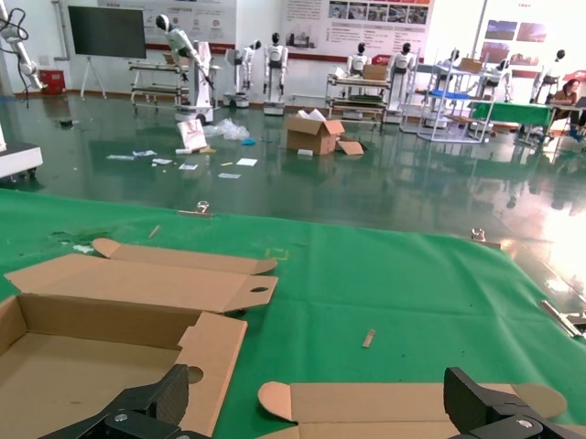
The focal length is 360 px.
camera range to the point at (225, 243) (meters) = 0.65
camera range to the point at (6, 215) (meters) = 0.69
camera range to the point at (361, 159) (meters) = 4.21
camera range to the point at (196, 165) (meters) = 3.60
camera range to the point at (403, 219) (meters) = 2.84
camera range to the point at (538, 104) (meters) = 4.85
the point at (196, 165) ↔ the point at (403, 219) distance (meters) = 2.07
measured depth of the point at (270, 74) (meters) = 5.86
